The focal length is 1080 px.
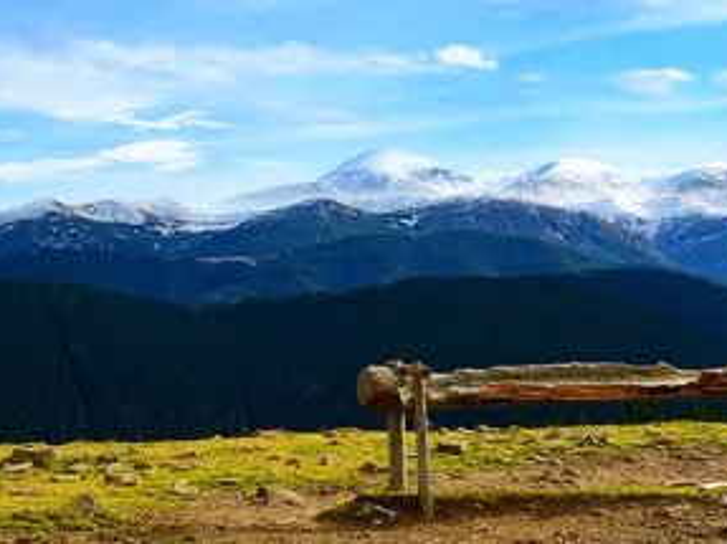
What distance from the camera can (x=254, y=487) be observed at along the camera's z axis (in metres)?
22.9

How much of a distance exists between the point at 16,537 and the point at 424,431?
6.95 metres

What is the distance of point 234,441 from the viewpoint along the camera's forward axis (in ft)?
116

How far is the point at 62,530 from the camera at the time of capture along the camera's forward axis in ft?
59.4

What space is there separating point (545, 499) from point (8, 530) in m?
9.48

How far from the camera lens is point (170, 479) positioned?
24.0m

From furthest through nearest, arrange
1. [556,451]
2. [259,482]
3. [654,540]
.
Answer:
[556,451] > [259,482] > [654,540]

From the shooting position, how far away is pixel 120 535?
17.7 metres

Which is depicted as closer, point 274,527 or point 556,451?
point 274,527

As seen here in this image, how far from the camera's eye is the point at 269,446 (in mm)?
32633

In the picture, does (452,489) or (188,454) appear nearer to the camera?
(452,489)

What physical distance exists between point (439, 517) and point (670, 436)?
14.8 meters

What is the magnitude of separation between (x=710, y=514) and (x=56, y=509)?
453 inches

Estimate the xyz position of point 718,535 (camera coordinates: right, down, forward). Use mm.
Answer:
(5623, 4180, 16939)

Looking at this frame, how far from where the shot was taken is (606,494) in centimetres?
2026

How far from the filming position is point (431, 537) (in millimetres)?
17478

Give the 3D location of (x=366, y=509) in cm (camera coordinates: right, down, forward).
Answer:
(5, 427, 1927)

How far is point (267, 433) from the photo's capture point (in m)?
39.8

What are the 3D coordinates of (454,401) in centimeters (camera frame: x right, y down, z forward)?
(169, 239, 1986)

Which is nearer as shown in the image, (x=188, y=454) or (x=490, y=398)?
(x=490, y=398)

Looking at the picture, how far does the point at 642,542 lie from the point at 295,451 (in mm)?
15838

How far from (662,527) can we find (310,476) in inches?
350

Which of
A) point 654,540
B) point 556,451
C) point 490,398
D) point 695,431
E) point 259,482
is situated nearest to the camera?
point 654,540
